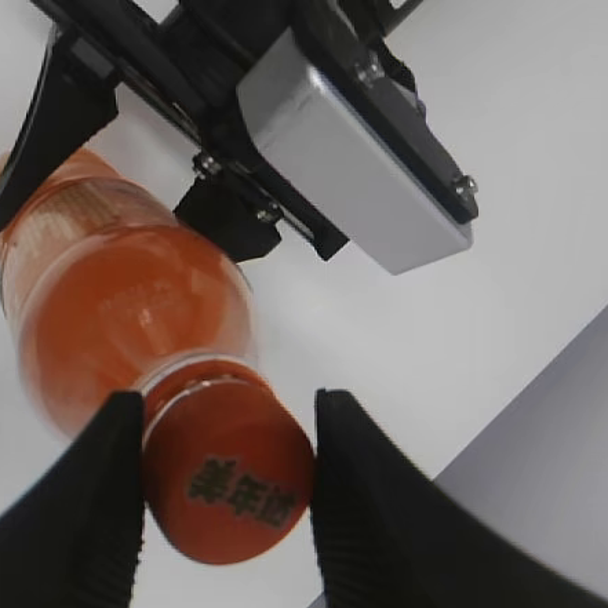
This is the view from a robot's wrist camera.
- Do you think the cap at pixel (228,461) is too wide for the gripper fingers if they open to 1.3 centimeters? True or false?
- true
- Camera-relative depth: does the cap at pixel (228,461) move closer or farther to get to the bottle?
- farther
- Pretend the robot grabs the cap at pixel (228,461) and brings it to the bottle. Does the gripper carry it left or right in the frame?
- left
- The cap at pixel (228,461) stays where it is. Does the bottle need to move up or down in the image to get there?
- down
